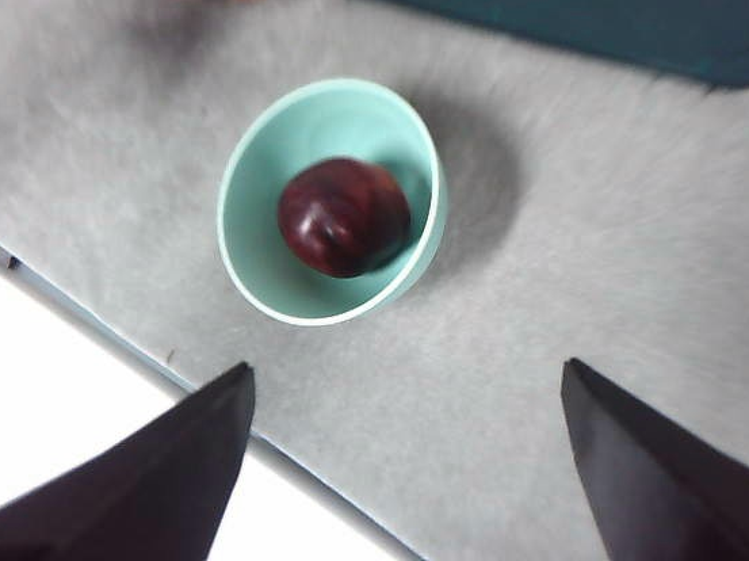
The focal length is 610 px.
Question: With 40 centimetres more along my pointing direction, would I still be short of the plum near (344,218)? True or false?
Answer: false

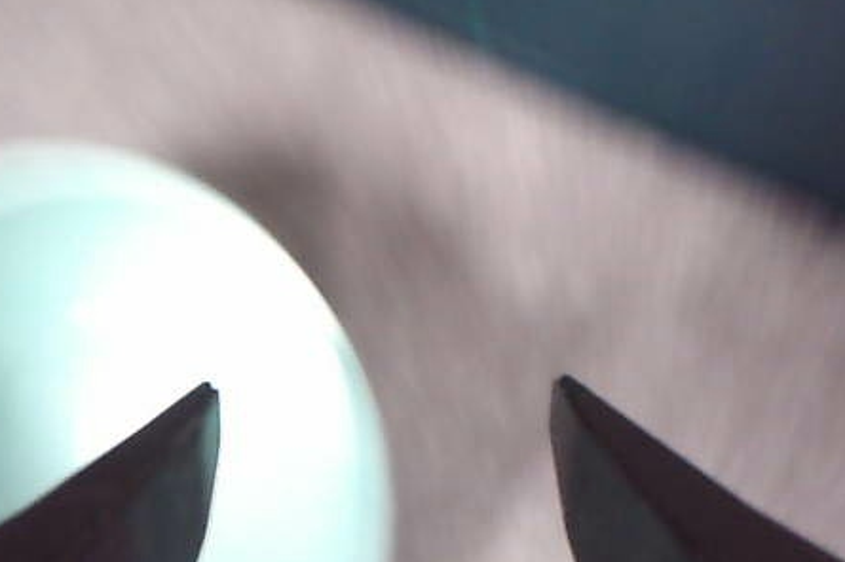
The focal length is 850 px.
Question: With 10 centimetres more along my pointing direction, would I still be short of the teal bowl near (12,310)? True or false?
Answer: false

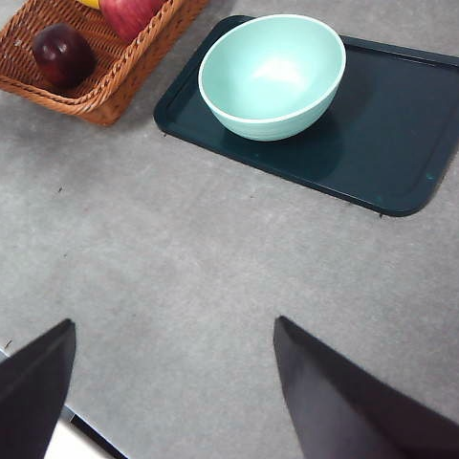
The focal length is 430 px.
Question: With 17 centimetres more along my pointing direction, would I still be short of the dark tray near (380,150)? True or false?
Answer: true

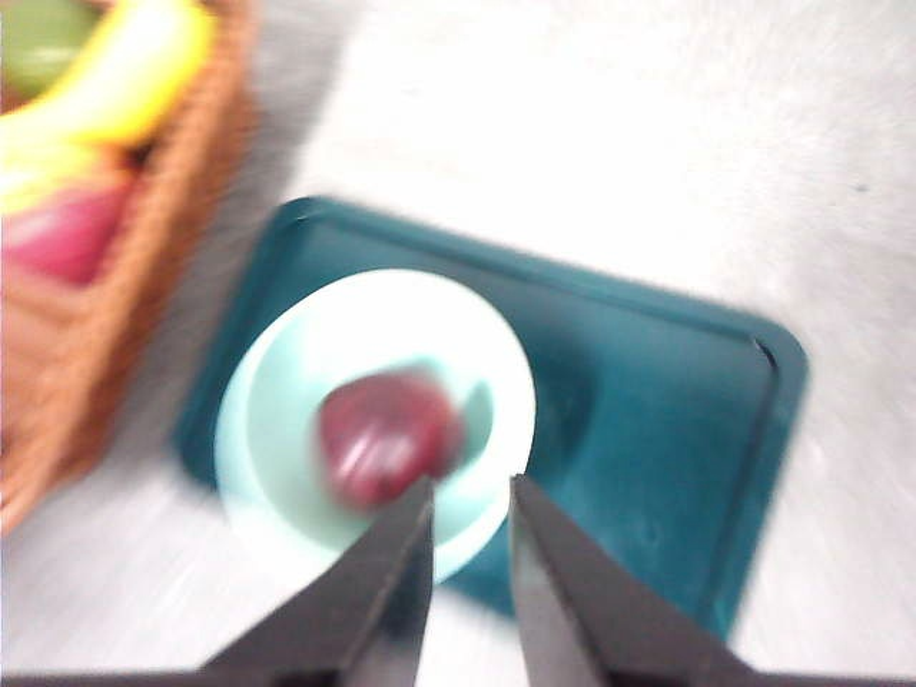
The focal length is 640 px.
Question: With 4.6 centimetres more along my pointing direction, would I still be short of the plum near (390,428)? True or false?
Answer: true

